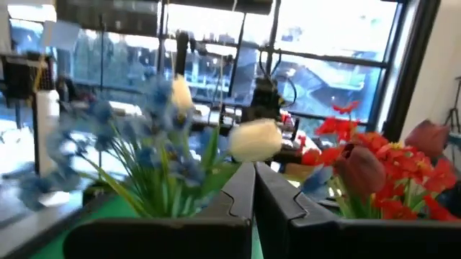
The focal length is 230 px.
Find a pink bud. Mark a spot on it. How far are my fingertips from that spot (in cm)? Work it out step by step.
Where the fingertips would meet: pixel (254, 172), depth ≈ 11.0 cm
Pink bud: pixel (359, 166), depth ≈ 17.6 cm
Forward = object depth - fingertip depth = 17.6 - 11.0 = 6.6 cm
Right of the fingertips ≈ 8.5 cm
Down from the fingertips ≈ 0.7 cm
Straight-line distance = sqrt(forward^2 + right^2 + down^2) = sqrt(6.6^2 + 8.5^2 + 0.7^2) = 10.8 cm
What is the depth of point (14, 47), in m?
3.311
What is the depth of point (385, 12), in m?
2.655
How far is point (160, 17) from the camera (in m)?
2.950
